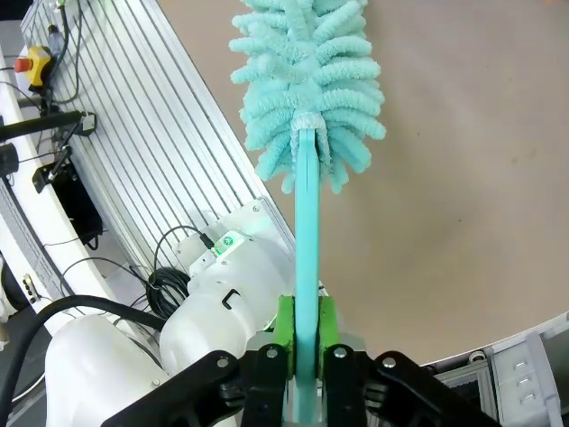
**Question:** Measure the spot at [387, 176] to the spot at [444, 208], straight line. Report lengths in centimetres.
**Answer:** 6.9 cm

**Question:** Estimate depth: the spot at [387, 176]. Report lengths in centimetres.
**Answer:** 33.0 cm

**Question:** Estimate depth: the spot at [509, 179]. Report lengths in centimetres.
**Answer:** 27.6 cm

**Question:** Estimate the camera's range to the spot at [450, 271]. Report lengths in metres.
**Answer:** 0.338 m

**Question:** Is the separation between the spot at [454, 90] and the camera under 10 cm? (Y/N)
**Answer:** N

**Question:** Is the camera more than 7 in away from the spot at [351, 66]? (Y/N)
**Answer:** N

